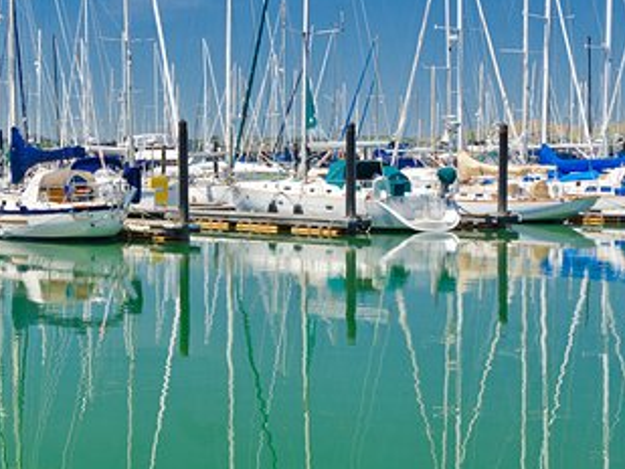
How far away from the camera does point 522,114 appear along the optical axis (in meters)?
47.4

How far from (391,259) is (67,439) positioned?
702 inches

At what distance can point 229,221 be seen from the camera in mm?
36661

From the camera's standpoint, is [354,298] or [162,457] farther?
[354,298]

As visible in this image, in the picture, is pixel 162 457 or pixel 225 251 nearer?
pixel 162 457

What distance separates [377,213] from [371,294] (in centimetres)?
1386

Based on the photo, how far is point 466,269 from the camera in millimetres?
26337

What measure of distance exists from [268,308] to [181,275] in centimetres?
509

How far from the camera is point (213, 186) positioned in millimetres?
39619

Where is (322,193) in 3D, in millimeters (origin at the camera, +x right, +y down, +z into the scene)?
(278, -1207, 36188)

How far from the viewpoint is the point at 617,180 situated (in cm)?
4208

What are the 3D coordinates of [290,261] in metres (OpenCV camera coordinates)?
(-0.52, 0.62, 28.28)

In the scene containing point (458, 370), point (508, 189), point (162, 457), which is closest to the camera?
point (162, 457)

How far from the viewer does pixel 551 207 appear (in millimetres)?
39907

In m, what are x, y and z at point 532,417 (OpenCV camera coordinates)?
(2.12, 1.78, 12.32)

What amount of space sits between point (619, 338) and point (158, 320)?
6679 mm

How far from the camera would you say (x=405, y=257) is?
2904cm

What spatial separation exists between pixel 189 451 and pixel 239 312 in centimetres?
903

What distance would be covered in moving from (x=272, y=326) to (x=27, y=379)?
16.8 ft

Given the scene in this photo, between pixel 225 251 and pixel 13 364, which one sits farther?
pixel 225 251

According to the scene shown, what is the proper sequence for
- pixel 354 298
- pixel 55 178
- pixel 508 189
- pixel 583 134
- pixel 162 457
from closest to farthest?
pixel 162 457 → pixel 354 298 → pixel 55 178 → pixel 508 189 → pixel 583 134

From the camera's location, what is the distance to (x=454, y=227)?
3644 cm

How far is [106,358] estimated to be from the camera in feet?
50.6
